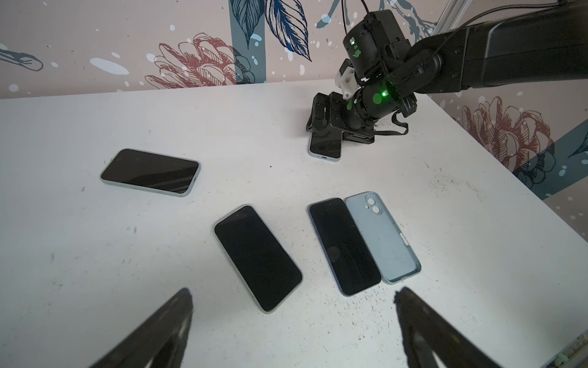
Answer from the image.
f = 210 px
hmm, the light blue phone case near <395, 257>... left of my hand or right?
Hmm, right.
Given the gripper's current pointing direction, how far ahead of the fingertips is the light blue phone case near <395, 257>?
Roughly 194 mm.
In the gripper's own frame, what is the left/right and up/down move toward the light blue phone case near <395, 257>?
You'd move 174 mm right and 179 mm down.
